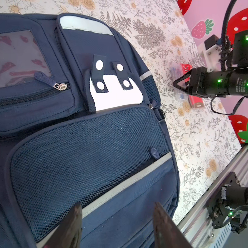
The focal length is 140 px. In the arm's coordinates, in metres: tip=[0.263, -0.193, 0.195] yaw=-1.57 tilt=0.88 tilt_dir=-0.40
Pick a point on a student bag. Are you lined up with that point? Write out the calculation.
Student bag: pixel (75, 149)
Where the gripper would land if lowered vertically: (86, 197)
Offset right in the image ≈ -0.018 m
Offset up in the image ≈ 0.052 m
Image right, in the arm's axes = (cos(yaw), sin(yaw)) = (cos(-1.57), sin(-1.57)) = (0.001, -1.000)
Image up, in the arm's axes = (-sin(yaw), cos(yaw)) = (1.000, 0.001)
Move = offset right · image right + offset up · image up = -0.018 · (0.001, -1.000) + 0.052 · (1.000, 0.001) = (0.052, 0.018) m
Goal = tip + move = (0.263, -0.193) + (0.052, 0.018) = (0.315, -0.175) m
Distance to move = √(0.052² + 0.018²) = 0.055 m
Lined up (within 0.02 m)? 0.055 ≥ 0.02, so no
